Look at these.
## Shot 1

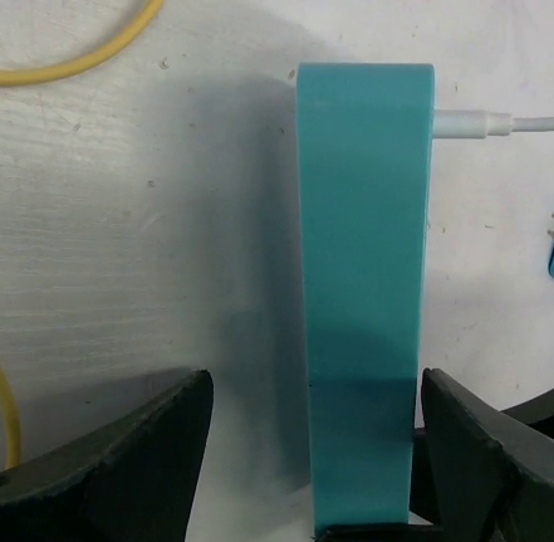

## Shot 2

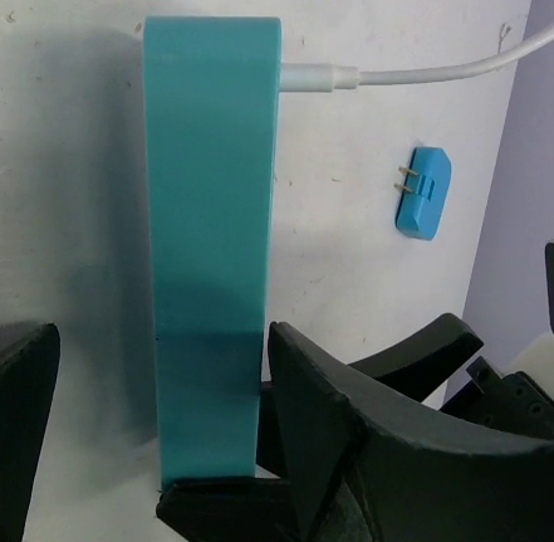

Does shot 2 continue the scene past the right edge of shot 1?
Yes

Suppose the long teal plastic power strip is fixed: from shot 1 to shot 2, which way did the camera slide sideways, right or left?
Right

